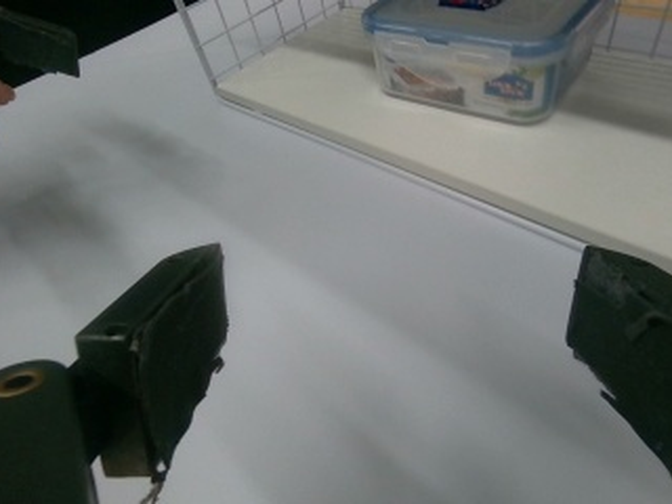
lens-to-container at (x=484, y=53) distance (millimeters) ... 232
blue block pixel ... no blue block in view
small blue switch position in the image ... not in frame
